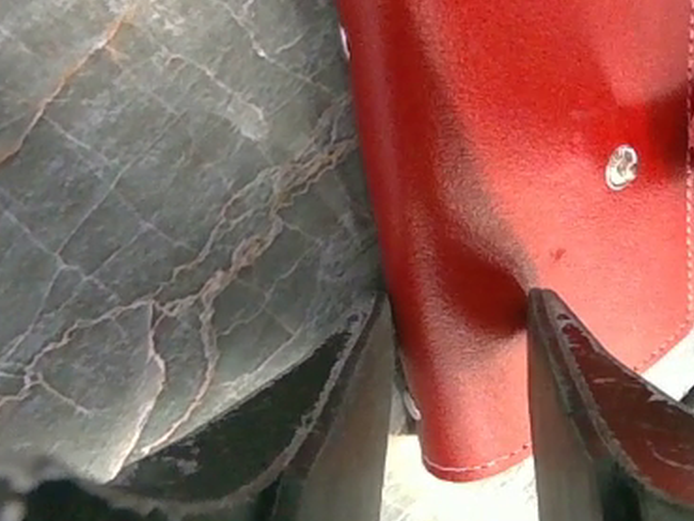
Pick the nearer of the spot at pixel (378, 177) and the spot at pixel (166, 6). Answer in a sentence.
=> The spot at pixel (166, 6) is closer to the camera.
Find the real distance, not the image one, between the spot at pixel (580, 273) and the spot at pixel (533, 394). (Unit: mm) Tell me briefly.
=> ~28 millimetres
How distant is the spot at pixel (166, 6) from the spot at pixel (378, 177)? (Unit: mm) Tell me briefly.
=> roughly 42 millimetres
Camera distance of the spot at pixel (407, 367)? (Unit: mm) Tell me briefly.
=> Depth: 155 millimetres.
